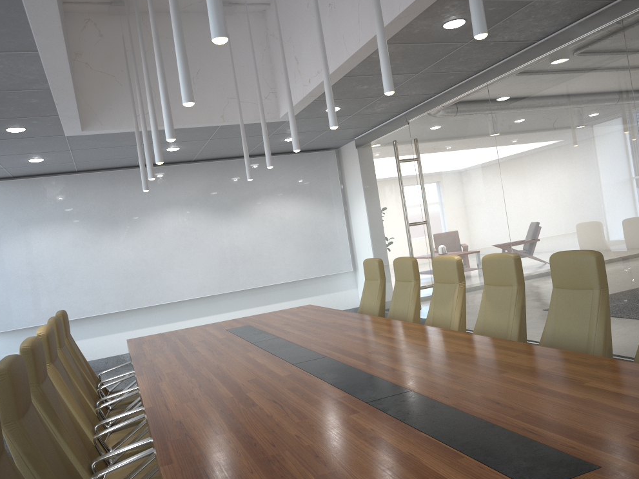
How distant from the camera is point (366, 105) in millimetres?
8112

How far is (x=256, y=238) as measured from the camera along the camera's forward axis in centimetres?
1093

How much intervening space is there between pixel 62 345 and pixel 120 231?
5.53m

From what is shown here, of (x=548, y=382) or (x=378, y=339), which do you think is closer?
(x=548, y=382)

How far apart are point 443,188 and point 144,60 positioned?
472 centimetres

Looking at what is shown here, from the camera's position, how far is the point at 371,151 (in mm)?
10353

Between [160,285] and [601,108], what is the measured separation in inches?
300

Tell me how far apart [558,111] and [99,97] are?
548 cm

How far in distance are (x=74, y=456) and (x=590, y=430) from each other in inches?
106

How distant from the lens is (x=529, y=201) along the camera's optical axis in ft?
22.1

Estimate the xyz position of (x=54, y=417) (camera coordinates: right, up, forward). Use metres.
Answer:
(-1.51, -1.02, 3.27)

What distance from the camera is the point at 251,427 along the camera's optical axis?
2754 millimetres

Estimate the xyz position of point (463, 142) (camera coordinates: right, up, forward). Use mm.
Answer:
(1958, 1311, 7743)

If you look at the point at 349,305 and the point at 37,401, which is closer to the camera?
the point at 37,401

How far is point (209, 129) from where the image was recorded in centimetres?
820

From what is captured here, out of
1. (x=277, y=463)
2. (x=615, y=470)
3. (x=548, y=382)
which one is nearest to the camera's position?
(x=615, y=470)

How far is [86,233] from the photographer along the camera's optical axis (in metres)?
9.89

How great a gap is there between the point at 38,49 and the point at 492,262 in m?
3.94

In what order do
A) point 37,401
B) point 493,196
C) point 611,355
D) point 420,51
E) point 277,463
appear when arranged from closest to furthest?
point 277,463, point 37,401, point 611,355, point 420,51, point 493,196

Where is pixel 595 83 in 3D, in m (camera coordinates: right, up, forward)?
(2.72, 1.54, 5.63)

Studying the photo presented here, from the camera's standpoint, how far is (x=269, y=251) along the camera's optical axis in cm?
1101

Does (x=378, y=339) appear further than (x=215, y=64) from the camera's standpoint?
No

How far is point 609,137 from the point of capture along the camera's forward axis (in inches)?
219
